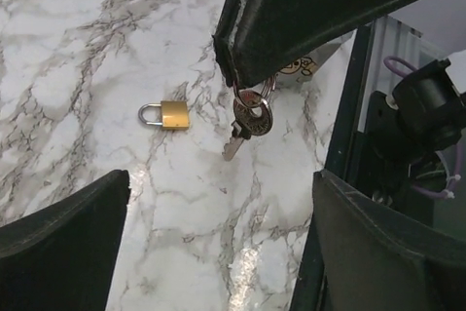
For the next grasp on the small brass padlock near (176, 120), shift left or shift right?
left
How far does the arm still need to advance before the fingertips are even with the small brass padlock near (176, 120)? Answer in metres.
0.216 metres
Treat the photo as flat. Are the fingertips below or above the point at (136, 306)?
above
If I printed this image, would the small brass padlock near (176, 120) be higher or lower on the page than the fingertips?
higher
